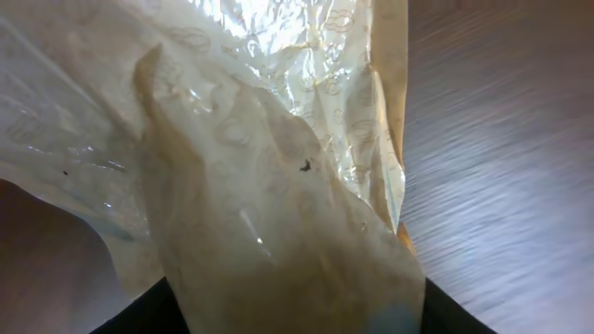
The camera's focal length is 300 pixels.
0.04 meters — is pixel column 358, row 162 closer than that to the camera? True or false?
False
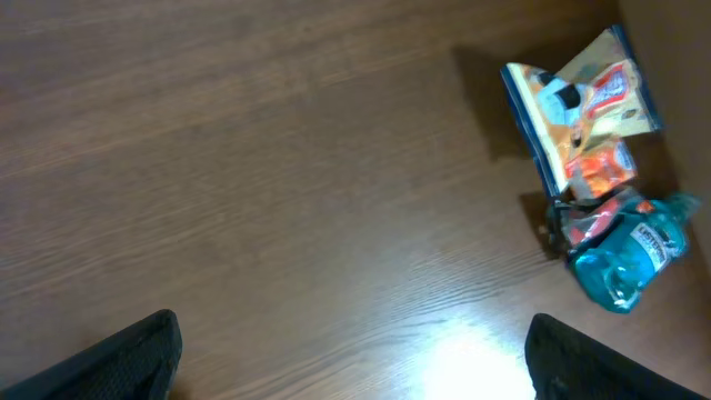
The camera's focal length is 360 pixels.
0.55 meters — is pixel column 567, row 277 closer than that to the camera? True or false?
True
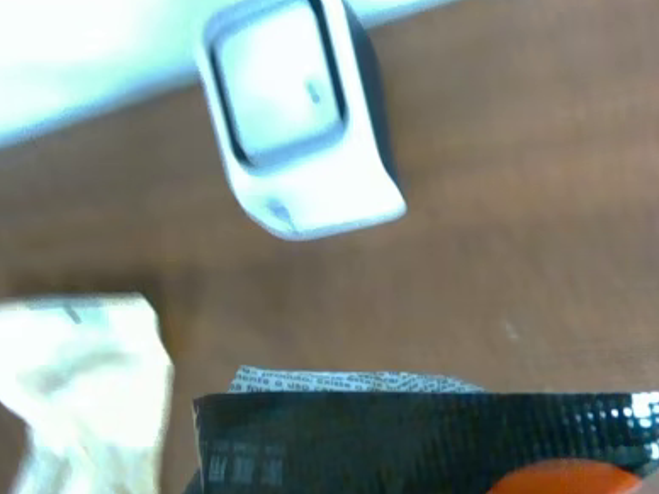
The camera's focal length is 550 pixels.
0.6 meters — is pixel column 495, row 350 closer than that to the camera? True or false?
True
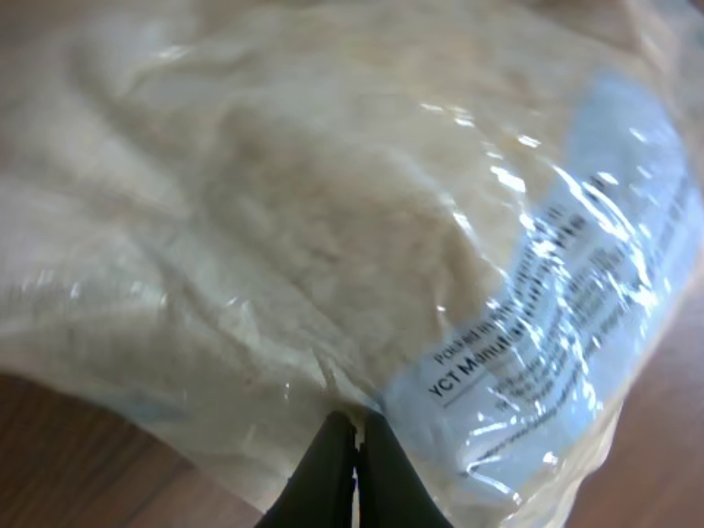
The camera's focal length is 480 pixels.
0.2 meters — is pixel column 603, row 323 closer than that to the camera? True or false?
True
